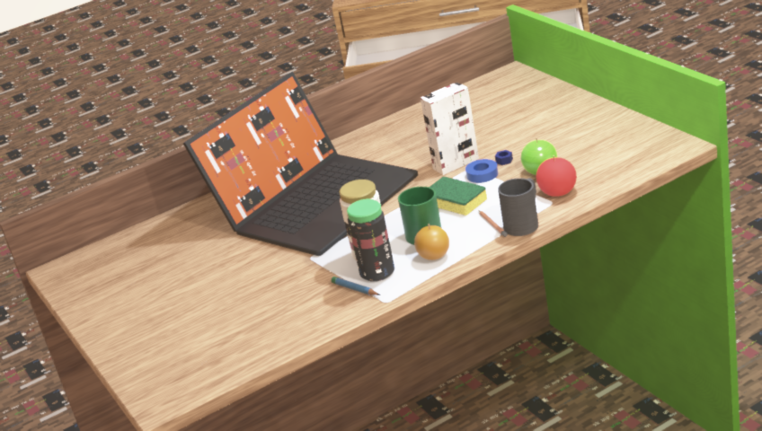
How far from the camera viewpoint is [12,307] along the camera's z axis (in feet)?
12.870

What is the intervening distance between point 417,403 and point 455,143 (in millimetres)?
901

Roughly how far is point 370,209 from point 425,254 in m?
0.141

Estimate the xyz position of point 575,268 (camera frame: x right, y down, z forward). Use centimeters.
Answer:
(48.9, 13.2, 309.7)

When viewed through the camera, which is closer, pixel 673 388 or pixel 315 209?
pixel 315 209

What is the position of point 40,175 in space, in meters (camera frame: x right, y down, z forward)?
(-1.308, -0.154, 4.737)

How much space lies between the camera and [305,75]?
5.113m

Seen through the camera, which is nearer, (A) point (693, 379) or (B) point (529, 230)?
(B) point (529, 230)

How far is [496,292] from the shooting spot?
125.69 inches

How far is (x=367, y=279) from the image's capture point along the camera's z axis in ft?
7.278

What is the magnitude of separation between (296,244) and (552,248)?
3.283 ft

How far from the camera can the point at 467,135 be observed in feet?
8.251

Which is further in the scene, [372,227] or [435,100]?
[435,100]

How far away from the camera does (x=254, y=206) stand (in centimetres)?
248.9

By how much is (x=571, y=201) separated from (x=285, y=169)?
0.604 metres

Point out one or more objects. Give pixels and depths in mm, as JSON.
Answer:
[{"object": "laptop", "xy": [284, 171], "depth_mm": 2554}]

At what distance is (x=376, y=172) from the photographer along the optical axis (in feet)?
8.374

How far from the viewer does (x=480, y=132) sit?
2656mm
